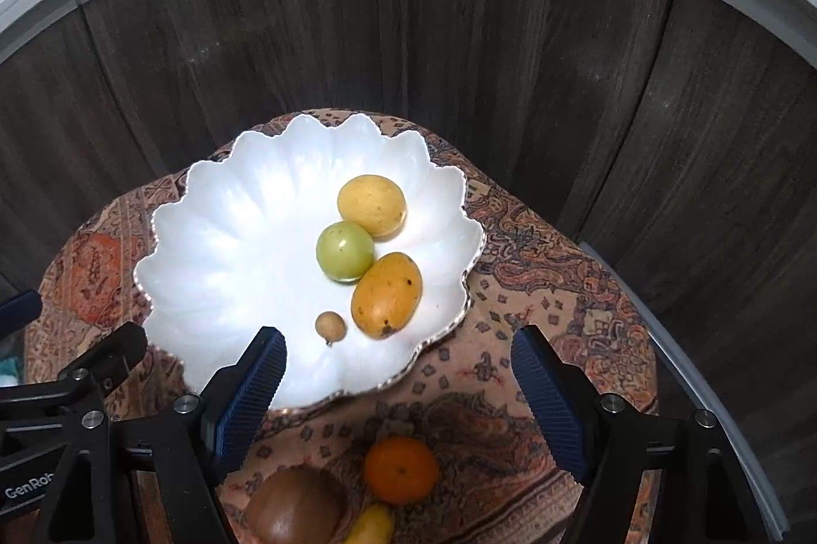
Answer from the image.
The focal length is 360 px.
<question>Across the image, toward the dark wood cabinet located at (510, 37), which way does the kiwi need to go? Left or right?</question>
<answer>Right</answer>
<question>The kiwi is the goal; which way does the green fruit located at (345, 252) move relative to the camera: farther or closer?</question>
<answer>Closer</answer>
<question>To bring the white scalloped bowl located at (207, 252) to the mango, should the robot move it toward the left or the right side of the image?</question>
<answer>Right</answer>
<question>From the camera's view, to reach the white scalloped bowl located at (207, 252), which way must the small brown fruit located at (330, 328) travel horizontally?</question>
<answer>Left</answer>
